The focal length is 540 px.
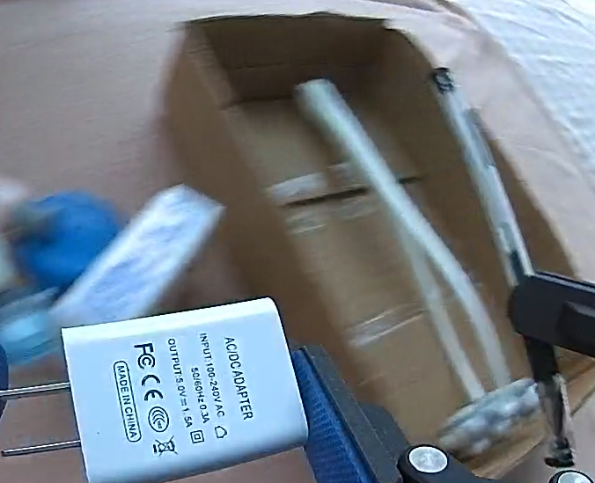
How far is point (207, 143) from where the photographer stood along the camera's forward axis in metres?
0.251

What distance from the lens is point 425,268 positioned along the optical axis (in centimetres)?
31.9

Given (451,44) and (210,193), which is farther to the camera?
(451,44)

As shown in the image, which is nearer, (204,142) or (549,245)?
(204,142)

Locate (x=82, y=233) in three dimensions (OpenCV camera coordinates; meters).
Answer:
(-0.096, -0.003, 0.230)

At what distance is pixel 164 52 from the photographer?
0.334 m

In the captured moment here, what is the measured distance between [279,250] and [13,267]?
0.377 feet

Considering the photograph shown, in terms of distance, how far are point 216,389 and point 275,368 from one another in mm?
13

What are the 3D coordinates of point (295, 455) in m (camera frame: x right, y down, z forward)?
(0.003, 0.097, 0.235)

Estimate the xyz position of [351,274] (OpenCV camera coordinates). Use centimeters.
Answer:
(3.0, 1.8, 29.6)

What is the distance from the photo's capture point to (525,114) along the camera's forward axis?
1.645 ft

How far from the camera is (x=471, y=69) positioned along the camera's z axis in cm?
50.2

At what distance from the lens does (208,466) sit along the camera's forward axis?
9.5 centimetres

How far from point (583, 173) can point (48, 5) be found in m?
0.510

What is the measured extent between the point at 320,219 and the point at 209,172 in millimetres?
78

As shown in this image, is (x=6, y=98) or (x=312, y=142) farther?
(x=312, y=142)

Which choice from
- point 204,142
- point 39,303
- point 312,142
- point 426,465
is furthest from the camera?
point 312,142

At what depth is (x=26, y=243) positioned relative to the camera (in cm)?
21.2

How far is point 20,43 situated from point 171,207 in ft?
0.598

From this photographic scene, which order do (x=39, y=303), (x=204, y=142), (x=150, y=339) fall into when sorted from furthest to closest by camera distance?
1. (x=204, y=142)
2. (x=39, y=303)
3. (x=150, y=339)

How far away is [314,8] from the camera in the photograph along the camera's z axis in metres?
0.444

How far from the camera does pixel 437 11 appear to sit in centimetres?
55.0

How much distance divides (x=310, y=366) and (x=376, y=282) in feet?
0.645
